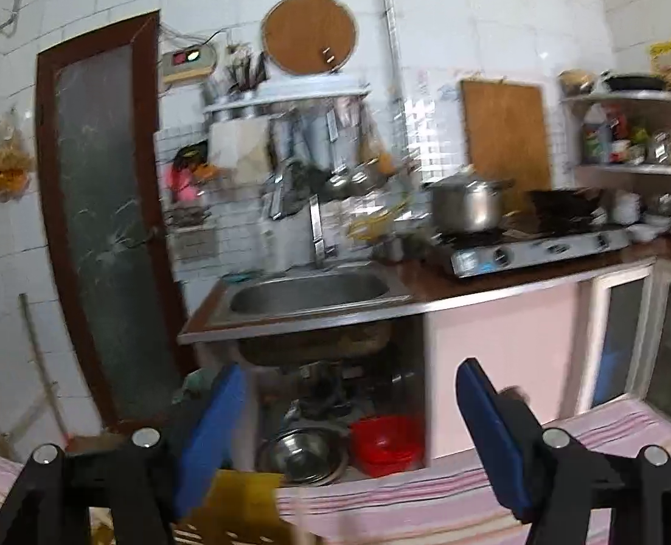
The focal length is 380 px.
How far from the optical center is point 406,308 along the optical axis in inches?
35.34

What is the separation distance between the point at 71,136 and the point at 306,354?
134.6 cm

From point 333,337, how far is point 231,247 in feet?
2.064

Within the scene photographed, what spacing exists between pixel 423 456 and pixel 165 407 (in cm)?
119.2

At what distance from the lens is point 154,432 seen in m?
0.080

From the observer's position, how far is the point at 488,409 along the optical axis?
0.095 m

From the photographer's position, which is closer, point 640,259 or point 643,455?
point 643,455

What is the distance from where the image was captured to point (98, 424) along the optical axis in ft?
5.010

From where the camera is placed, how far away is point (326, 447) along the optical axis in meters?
1.128

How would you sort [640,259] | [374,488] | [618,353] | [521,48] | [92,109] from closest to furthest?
1. [374,488]
2. [640,259]
3. [618,353]
4. [92,109]
5. [521,48]

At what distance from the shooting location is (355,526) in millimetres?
295

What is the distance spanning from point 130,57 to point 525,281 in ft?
5.446

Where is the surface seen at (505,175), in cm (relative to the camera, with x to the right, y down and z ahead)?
(71.0, -40.6, 142.2)

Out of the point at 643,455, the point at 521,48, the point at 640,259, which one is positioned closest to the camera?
the point at 643,455

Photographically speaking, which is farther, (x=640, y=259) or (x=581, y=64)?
(x=581, y=64)

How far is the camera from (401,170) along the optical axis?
1.353 m

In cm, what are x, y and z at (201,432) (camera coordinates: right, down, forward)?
(-3.6, 4.2, 8.8)

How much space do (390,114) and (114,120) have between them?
3.687 ft

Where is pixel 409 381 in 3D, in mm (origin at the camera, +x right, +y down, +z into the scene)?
(228, 338, 1116)

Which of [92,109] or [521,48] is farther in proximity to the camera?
[521,48]

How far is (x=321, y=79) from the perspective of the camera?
4.137ft

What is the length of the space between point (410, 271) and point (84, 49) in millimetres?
1645

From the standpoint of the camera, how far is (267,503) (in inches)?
6.96
